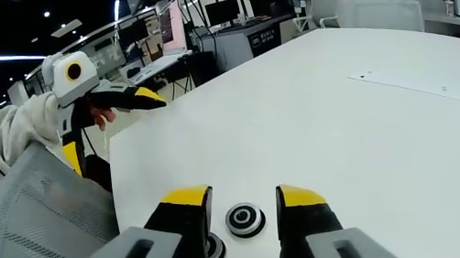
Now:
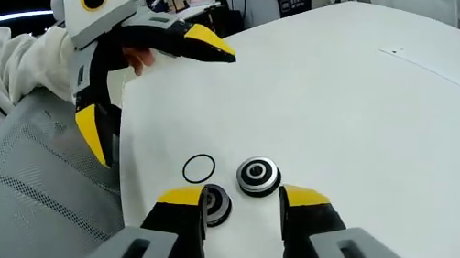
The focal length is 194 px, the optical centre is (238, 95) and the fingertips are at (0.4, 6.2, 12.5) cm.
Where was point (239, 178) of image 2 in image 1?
[228, 224]
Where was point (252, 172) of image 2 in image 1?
[238, 217]
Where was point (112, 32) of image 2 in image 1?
[84, 96]
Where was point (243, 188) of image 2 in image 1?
[233, 232]
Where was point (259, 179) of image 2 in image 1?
[246, 223]
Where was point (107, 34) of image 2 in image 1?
[81, 98]
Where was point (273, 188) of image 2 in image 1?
[259, 229]
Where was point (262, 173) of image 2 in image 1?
[247, 217]
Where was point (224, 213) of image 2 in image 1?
[220, 255]
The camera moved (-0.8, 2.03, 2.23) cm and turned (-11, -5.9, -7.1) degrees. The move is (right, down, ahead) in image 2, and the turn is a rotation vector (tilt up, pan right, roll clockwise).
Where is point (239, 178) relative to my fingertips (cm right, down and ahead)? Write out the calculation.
Same point in image 1: (228, 224)
Lens distortion: too large to triangulate
Estimated depth ≈ 17.8 cm
Right of the camera ≈ 0.1 cm
Down from the camera ≈ 8.2 cm
From the fingertips = (right, down, depth) − fingertips = (0.1, 8.2, 17.8) − (0.4, 6.2, 12.5) = (-0.3, 2.0, 5.3) cm
Between the fingers? no
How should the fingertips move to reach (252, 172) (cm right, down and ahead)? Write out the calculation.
Same point in image 1: (238, 217)
Lens distortion: too large to triangulate
Estimated depth ≈ 18.0 cm
Right of the camera ≈ 1.4 cm
Down from the camera ≈ 7.6 cm
From the fingertips = (right, down, depth) − fingertips = (1.4, 7.6, 18.0) − (0.4, 6.2, 12.5) = (1.0, 1.4, 5.5) cm
Between the fingers? no
